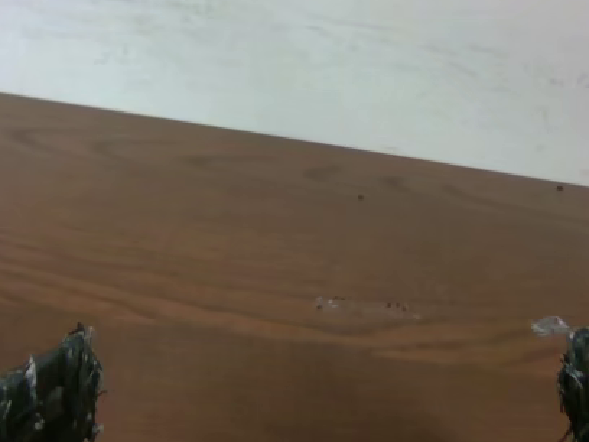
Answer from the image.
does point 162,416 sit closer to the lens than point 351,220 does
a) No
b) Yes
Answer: b) Yes
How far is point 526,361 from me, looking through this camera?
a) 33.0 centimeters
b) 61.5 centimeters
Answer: a) 33.0 centimeters
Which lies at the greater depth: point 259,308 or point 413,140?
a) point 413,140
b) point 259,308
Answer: a) point 413,140
